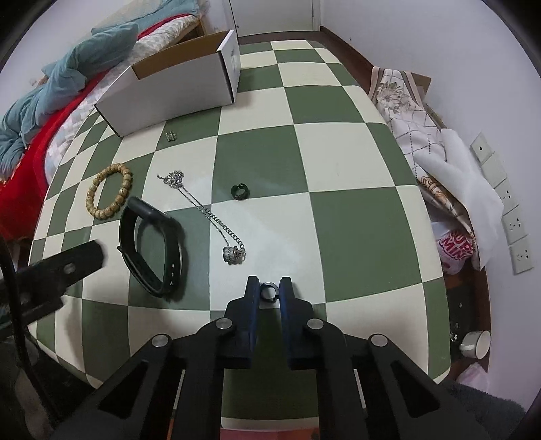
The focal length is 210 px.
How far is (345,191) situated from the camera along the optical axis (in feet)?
0.499

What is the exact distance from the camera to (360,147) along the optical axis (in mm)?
168

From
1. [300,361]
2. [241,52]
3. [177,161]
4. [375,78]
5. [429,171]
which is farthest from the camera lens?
[375,78]

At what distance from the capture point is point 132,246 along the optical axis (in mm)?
144

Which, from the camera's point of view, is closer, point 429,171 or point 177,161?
point 177,161

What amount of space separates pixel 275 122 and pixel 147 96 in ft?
0.512

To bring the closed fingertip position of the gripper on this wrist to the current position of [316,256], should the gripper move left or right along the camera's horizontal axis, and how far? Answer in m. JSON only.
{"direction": "right", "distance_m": 0.030}

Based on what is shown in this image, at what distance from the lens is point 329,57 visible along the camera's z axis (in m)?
0.252

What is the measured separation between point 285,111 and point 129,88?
0.186 m

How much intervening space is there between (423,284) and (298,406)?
122 mm

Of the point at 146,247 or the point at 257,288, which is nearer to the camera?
the point at 257,288

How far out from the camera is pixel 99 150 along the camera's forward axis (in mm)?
225

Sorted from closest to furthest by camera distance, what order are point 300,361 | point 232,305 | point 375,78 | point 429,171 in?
point 300,361, point 232,305, point 429,171, point 375,78

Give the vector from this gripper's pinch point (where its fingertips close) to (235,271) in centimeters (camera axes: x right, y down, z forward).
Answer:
(-2.4, -0.8, 0.9)

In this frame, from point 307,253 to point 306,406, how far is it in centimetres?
10.7

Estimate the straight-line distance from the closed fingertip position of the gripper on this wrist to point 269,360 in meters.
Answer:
0.049

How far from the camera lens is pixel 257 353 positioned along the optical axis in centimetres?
11.6

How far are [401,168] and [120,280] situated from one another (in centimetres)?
26.9

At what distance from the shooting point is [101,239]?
0.162m

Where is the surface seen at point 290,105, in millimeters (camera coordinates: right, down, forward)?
(24, -135, 198)

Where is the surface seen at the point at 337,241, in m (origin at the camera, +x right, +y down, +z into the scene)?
(0.047, 0.008, 0.138)

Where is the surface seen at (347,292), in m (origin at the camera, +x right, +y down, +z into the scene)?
(0.051, 0.041, 0.125)

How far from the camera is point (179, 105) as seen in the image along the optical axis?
19.9 centimetres

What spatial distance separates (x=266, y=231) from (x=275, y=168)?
55 mm

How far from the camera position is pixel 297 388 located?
0.343 feet

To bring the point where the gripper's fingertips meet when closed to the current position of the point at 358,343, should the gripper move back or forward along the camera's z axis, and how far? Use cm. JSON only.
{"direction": "back", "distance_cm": 6.0}

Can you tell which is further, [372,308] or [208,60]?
[208,60]
